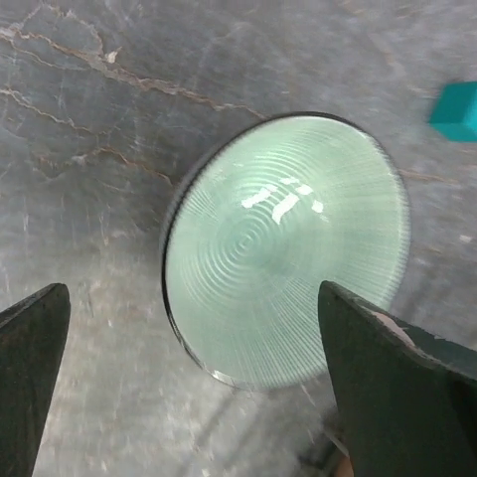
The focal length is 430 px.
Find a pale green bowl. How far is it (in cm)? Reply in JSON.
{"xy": [288, 216], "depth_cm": 19.8}
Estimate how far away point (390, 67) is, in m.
0.23
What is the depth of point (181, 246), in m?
0.16
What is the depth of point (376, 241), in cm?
19.2
